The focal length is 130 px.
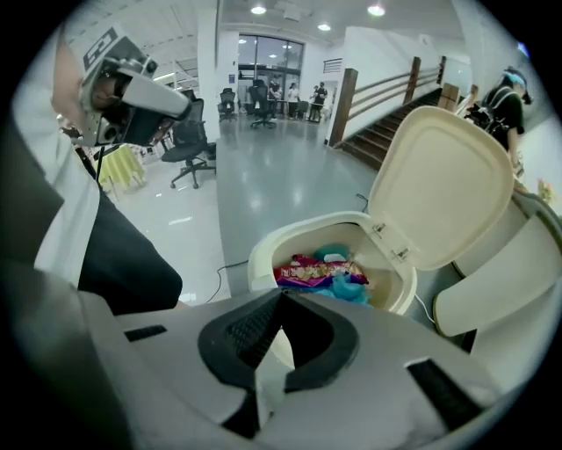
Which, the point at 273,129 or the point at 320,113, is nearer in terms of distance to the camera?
the point at 273,129

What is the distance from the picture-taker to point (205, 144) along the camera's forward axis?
1.46 metres

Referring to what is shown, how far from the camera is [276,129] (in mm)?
2725

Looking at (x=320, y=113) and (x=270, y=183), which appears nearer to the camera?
(x=270, y=183)

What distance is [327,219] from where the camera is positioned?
25.8cm

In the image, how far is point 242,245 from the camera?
2.231ft

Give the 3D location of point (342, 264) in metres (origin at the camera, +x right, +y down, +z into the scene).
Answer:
(0.147, 0.104, 0.291)

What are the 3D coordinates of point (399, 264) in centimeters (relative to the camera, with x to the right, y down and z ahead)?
(22.2, 8.1, 18.9)

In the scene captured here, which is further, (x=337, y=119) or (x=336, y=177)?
(x=337, y=119)

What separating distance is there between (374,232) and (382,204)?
6.1 centimetres

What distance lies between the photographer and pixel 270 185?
3.566 feet

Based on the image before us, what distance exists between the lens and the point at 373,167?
5.362ft

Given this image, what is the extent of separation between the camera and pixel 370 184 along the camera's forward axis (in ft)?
4.17

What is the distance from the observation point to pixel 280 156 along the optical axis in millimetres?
1545

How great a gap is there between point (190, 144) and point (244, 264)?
1.88m

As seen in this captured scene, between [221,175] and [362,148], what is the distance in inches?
85.78

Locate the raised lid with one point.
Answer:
(443, 189)

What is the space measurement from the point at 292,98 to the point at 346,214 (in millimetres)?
5589
